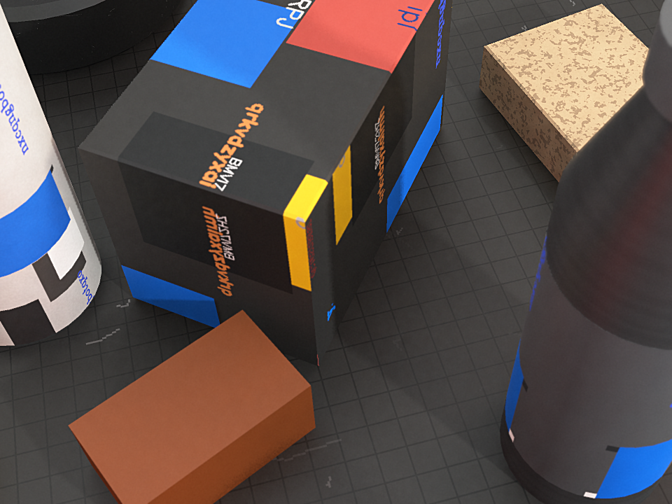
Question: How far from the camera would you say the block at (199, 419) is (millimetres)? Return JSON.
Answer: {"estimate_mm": 261}

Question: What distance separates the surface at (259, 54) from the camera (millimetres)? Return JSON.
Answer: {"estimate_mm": 278}

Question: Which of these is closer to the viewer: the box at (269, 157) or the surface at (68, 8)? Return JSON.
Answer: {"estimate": "box at (269, 157)"}

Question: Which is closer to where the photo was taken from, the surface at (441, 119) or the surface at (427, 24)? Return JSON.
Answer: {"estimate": "surface at (427, 24)"}

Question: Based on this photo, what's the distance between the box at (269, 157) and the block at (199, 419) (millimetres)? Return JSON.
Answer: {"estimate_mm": 76}

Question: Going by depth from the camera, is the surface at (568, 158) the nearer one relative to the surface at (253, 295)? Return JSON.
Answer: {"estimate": false}

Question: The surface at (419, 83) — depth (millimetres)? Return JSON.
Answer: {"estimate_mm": 308}

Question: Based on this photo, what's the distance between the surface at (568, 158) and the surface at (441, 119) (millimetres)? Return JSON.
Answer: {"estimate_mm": 53}

